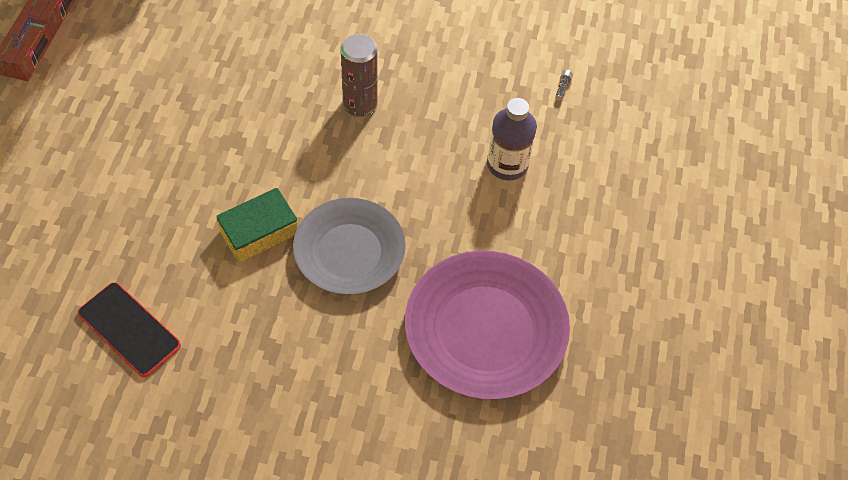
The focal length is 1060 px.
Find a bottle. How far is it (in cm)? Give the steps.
Pixel: (511, 141)
Edges: (491, 135), (533, 143)
Apparent span = sqrt((533 - 491)^2 + (143 - 135)^2) = 43 px
True span: about 6.1 cm
Depth = focal length * true span / apparent span = 1060 * 6.1 / 43 = 150.4 cm
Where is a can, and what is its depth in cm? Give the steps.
Pixel: (359, 74)
Edges: (342, 75), (377, 75)
Apparent span = 377 - 342 = 35 px
True span: about 5.1 cm
Depth = focal length * true span / apparent span = 1060 * 5.1 / 35 = 154.5 cm
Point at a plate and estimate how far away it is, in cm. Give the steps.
Pixel: (349, 245)
Edges: (293, 246), (405, 246)
Apparent span = 405 - 293 = 112 px
True span: about 15.6 cm
Depth = focal length * true span / apparent span = 1060 * 15.6 / 112 = 147.6 cm
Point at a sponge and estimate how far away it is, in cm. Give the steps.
Pixel: (257, 224)
Edges: (225, 240), (290, 209)
Apparent span = sqrt((290 - 225)^2 + (240 - 209)^2) = 72 px
True span: about 9.9 cm
Depth = focal length * true span / apparent span = 1060 * 9.9 / 72 = 145.8 cm
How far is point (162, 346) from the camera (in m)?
1.400
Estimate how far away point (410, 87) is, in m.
1.651
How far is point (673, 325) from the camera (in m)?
1.454
